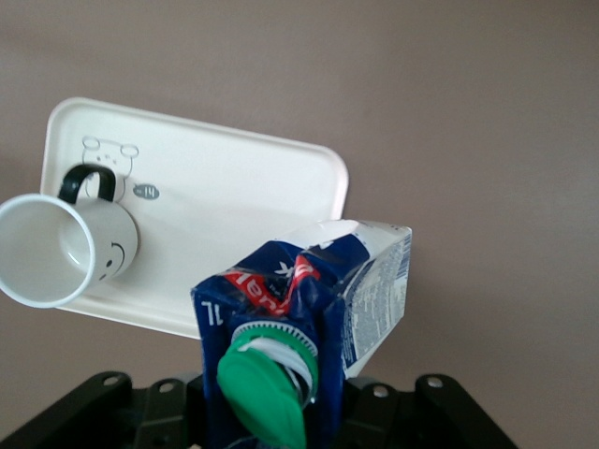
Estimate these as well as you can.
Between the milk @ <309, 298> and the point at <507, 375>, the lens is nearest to the milk @ <309, 298>.
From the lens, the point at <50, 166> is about 37.6 cm away.
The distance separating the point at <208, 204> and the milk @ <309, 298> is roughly 29.3 cm.
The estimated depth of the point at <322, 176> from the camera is 36.8 cm.
